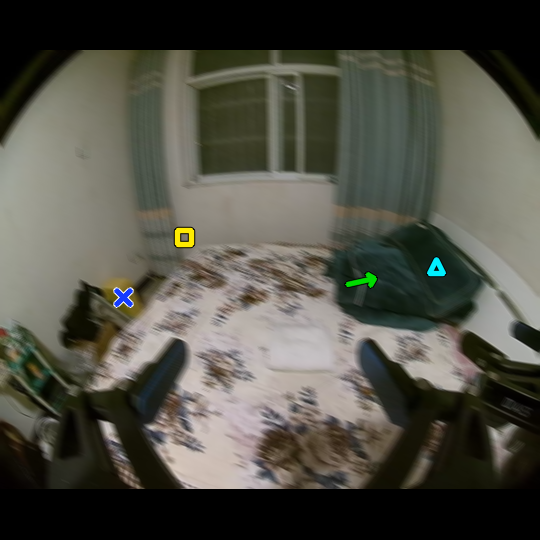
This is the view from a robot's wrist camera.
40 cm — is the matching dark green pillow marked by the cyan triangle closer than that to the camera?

no

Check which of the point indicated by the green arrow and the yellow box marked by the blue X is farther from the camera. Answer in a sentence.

The more distant is the yellow box marked by the blue X.

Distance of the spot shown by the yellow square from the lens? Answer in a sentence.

The depth is 184.5 cm.

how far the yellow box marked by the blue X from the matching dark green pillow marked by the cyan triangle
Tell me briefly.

201.3 cm or so.

